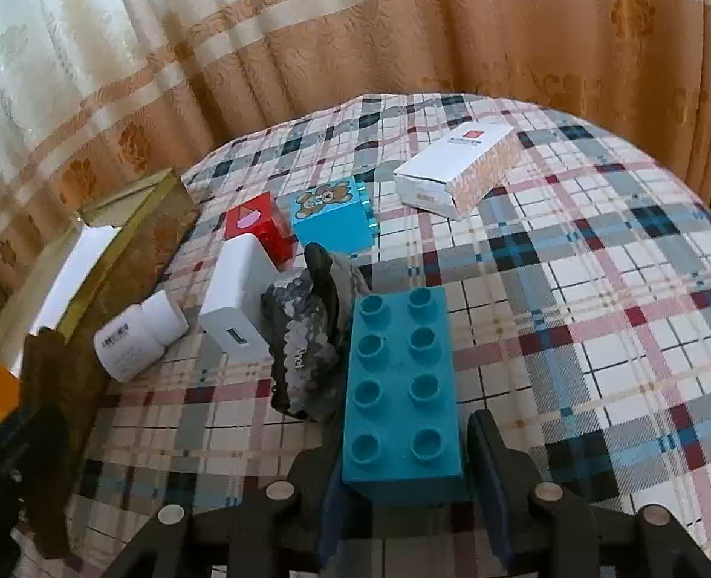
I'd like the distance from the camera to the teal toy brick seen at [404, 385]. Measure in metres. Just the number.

0.097

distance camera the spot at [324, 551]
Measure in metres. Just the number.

0.064

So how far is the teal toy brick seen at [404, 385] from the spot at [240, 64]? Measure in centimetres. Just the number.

47.8

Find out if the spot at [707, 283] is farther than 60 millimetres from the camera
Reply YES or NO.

YES

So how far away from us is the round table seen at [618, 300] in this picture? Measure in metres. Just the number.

0.125

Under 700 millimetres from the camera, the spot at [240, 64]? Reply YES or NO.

YES

